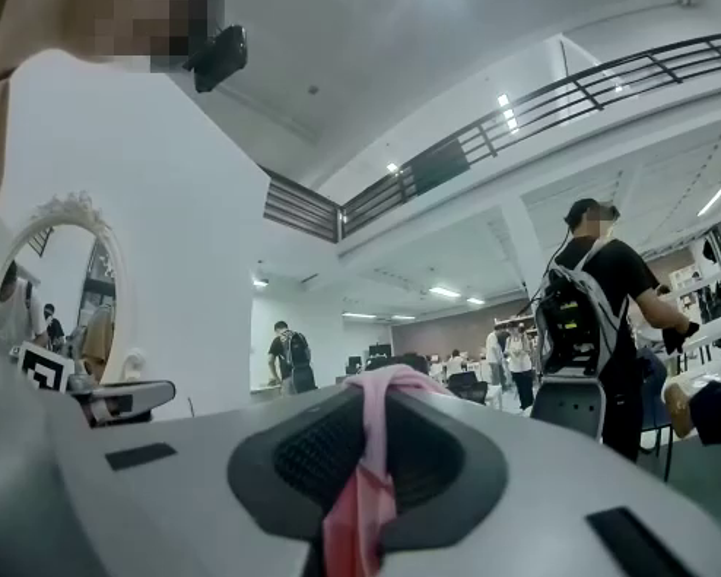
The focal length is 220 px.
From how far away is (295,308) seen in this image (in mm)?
4111

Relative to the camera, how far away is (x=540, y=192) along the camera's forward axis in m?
1.574

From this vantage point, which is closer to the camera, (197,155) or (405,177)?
(197,155)

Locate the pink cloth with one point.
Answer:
[368,475]

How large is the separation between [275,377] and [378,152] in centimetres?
585.5

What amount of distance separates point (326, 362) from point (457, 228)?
3480 millimetres

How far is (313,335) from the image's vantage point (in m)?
4.269

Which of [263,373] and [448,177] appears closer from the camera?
[448,177]

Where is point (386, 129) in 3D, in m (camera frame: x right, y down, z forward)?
(0.416, -2.822, 3.344)

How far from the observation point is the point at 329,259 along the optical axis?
10.757 feet

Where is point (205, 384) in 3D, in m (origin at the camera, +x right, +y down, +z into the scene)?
(-0.543, 0.340, 0.665)

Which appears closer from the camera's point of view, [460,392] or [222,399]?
[222,399]

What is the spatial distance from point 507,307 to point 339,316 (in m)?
5.154

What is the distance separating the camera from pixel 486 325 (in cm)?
642.3

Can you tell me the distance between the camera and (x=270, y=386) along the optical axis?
9.803 ft

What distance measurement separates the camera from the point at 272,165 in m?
5.030

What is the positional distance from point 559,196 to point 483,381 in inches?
94.02

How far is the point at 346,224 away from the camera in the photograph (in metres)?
3.757
